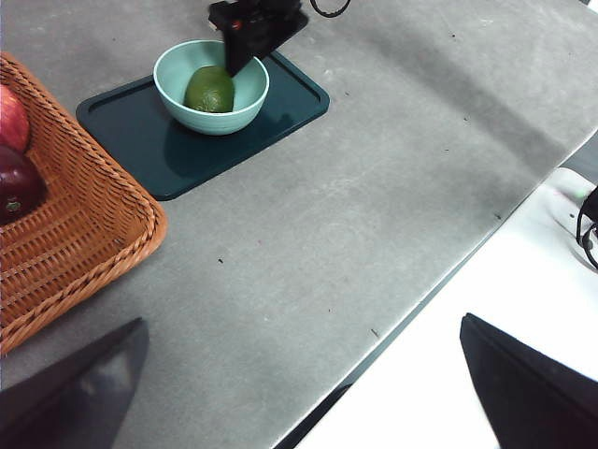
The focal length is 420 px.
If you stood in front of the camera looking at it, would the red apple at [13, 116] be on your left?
no
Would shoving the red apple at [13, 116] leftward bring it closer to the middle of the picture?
no
